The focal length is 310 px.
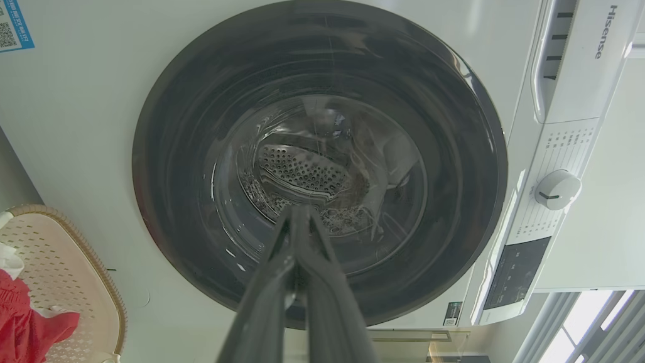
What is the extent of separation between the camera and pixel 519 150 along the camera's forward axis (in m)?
0.42

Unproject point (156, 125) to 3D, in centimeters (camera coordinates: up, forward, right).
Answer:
(6.8, 34.9, -19.8)

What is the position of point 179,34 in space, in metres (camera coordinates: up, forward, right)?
(0.165, 0.336, -0.160)

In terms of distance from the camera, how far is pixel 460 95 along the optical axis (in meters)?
0.34

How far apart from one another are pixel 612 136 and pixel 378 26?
39.1 cm

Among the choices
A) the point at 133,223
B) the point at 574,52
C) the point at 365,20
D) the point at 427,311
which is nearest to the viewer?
the point at 365,20

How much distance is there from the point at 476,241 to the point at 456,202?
64 mm

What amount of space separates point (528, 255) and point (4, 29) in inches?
32.49

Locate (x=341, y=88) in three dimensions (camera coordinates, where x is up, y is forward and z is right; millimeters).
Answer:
(106, 361, 22)

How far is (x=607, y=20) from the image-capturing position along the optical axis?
1.169ft

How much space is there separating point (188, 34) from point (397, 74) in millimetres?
235

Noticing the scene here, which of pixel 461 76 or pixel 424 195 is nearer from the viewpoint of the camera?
pixel 461 76

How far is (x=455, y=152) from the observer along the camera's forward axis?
0.37 meters

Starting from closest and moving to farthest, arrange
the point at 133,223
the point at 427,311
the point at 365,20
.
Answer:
the point at 365,20
the point at 133,223
the point at 427,311

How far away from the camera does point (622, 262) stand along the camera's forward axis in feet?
1.89

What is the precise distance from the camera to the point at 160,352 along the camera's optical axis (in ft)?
2.68

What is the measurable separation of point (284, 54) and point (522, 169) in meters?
0.35

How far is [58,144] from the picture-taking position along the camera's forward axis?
394mm

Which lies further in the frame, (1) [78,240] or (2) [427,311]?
(2) [427,311]

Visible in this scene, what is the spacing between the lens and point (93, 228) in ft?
1.51

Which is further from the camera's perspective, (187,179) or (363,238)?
(363,238)

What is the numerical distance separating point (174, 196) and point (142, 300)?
296mm

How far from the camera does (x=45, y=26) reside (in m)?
0.33
